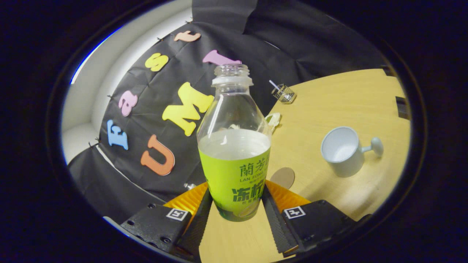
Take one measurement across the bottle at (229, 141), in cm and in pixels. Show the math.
Actual span ≈ 5.4 cm
Opposite edges: (196, 137), (269, 147)
Span in pixels = √((269 − 196)² + (147 − 137)²) = 74 px
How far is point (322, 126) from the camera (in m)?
0.300
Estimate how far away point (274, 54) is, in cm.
71.7
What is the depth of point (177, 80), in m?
0.700
